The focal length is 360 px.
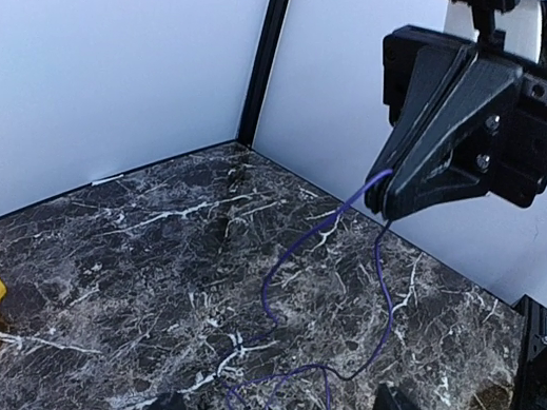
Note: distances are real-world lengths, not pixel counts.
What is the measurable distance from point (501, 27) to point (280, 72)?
2.271 ft

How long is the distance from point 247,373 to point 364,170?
50.7cm

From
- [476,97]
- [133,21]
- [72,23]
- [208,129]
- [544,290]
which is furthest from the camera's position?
[208,129]

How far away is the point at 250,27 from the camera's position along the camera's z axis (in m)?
0.709

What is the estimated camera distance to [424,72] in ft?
0.452

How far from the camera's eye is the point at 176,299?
16.07 inches

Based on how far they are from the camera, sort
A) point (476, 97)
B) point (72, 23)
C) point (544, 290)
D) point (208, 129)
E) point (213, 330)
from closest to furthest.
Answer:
point (476, 97), point (213, 330), point (72, 23), point (544, 290), point (208, 129)

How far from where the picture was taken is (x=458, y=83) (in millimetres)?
127

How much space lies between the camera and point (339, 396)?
1.137 feet

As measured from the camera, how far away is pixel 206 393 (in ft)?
1.044

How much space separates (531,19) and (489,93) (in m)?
0.051

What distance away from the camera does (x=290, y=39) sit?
741 millimetres

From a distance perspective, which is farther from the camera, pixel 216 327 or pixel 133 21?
pixel 133 21

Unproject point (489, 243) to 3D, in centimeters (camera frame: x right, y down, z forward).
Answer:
(41.7, 7.2, 61.0)

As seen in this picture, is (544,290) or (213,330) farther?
(544,290)

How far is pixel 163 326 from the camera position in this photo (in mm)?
372

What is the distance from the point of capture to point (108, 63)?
500mm

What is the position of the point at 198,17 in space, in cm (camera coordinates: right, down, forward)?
(-13.6, -34.2, 59.1)

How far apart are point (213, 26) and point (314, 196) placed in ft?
1.259

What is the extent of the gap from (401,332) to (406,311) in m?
0.044

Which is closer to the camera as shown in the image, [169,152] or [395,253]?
[395,253]

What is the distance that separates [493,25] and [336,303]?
0.400 meters

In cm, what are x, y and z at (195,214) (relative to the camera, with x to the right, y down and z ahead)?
(-12.1, 1.4, 55.4)
